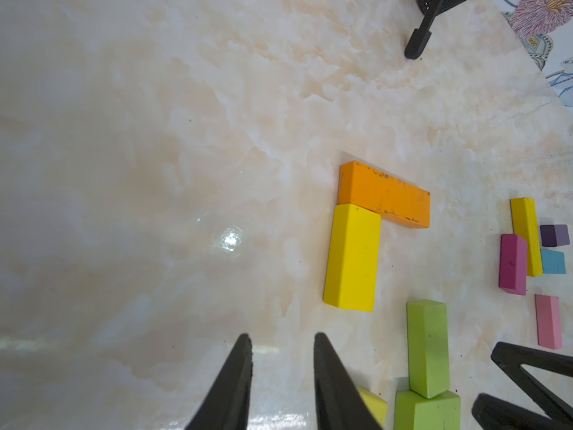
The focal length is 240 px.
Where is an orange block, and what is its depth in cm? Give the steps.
Pixel: (383, 193)
Opposite edges: (379, 214), (391, 175)
Apparent span = sqrt((391 - 379)**2 + (214 - 175)**2) = 41 px
Real span ~ 3.0 cm
Depth = focal length * real span / apparent span = 240 * 3.0 / 41 = 17.6 cm
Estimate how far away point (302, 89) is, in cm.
16.2
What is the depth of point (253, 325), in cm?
13.0
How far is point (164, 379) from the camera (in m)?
0.109
